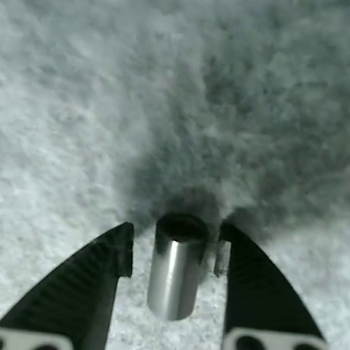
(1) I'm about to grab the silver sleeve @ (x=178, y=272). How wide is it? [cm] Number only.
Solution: 1.7
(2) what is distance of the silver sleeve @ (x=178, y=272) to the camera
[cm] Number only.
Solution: 11.2
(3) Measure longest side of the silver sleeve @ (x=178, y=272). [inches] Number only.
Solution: 1.5
